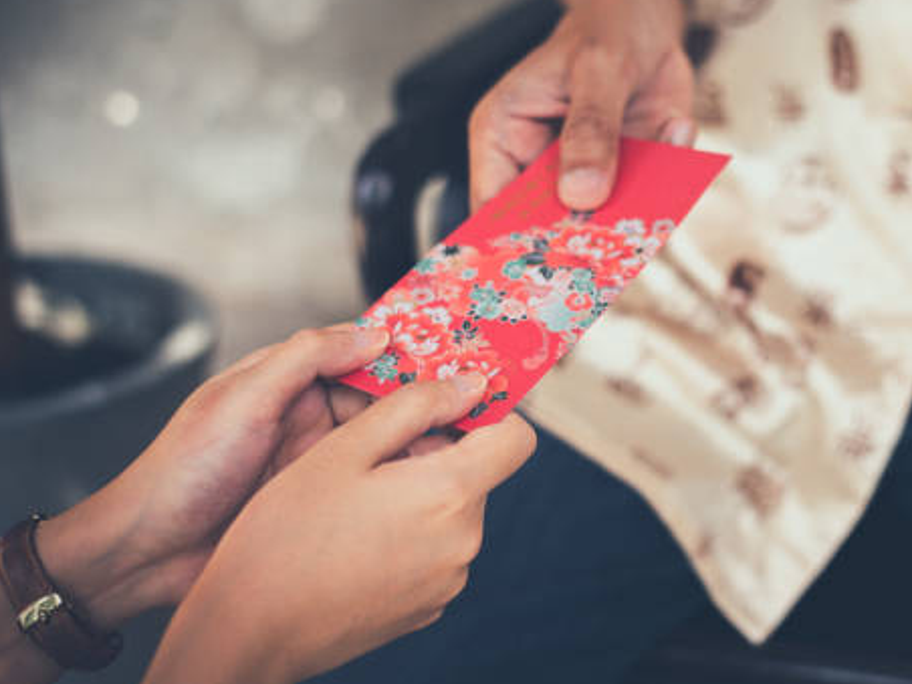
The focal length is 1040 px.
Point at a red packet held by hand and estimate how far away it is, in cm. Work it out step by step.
Position in the image: (531, 277)
Edge pixels: (362, 390), (725, 156)
Span in pixels = √((725 - 362)² + (390 - 156)²) = 432 px
Physical span ≈ 18.7 cm
Distance from the camera = focal length × physical span / span in pixels = 1040 × 18.7 / 432 = 45.0 cm
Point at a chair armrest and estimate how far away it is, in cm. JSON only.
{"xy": [434, 132], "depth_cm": 57.3}
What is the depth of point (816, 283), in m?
0.641
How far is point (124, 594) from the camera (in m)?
0.383
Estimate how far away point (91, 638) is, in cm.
36.4
